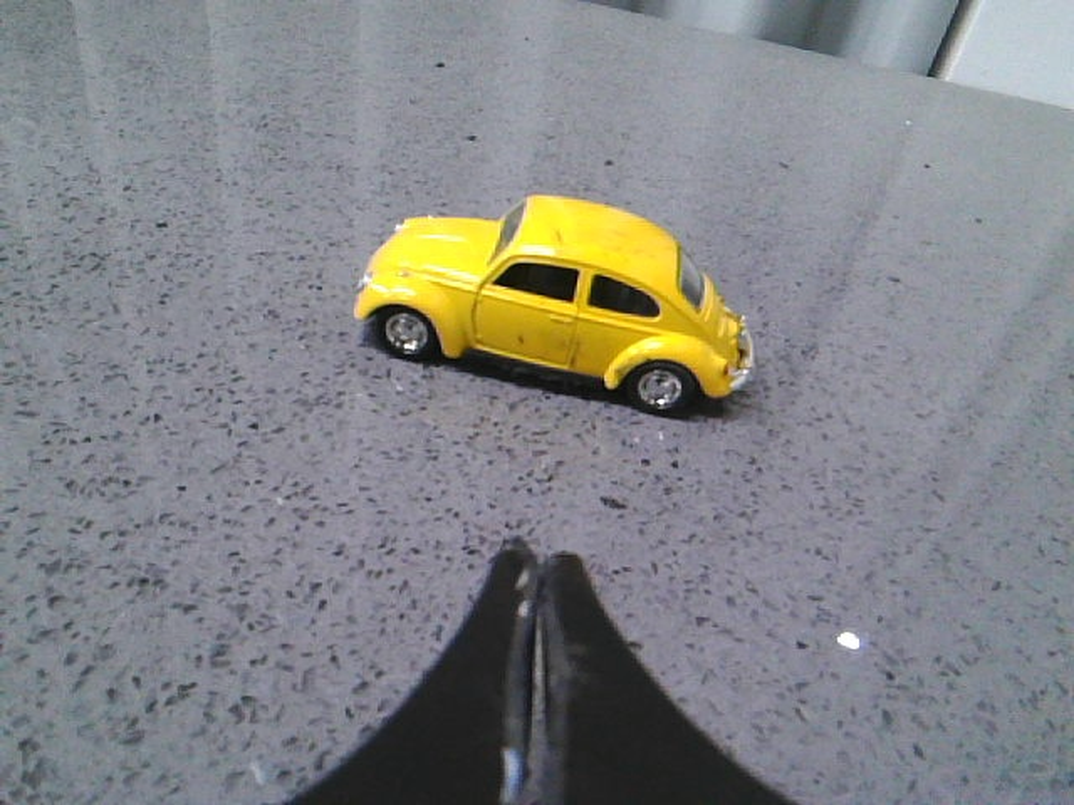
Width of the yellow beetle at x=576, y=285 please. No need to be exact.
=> About 5 centimetres.
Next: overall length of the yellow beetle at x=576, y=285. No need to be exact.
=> About 10 centimetres.
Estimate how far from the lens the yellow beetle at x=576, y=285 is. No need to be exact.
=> About 20 centimetres.
